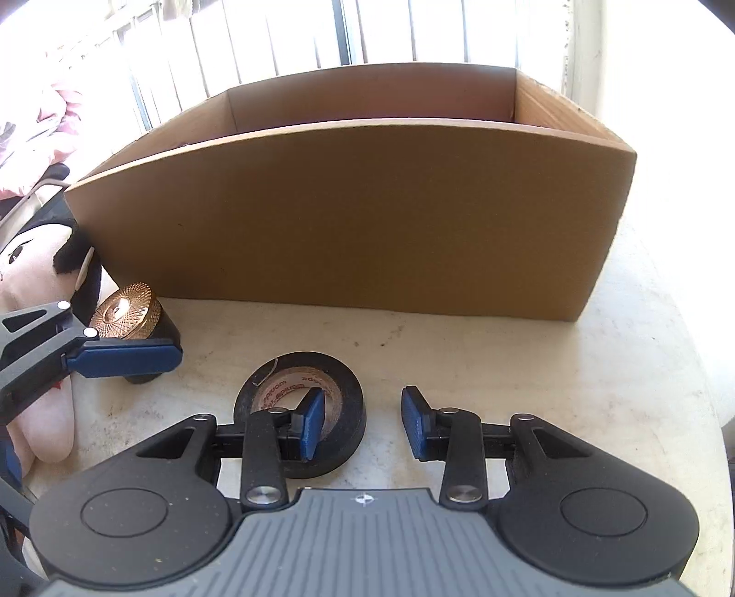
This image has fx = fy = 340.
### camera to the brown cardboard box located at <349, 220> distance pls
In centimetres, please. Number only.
15.9

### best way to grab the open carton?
pinch one thin wall at the rim

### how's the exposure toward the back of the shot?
The background by the window bars is blown out by bright daylight.

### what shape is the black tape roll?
round ring with a hole

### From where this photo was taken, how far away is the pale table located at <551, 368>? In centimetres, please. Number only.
16.0

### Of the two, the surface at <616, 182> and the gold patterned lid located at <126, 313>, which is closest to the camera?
surface at <616, 182>

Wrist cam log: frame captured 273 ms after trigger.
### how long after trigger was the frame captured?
273 ms

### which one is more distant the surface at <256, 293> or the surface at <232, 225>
surface at <256, 293>

